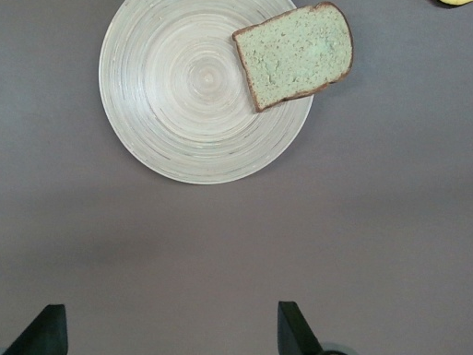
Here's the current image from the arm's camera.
Give your best guess for how wide the bread located at (297, 53) is.
Answer: 14.2 centimetres
How far does the bread located at (297, 53) lie from the point of view of this shot?
Answer: 47.7 centimetres
Estimate the camera's range to the plate located at (176, 96).
Answer: 52.9 centimetres
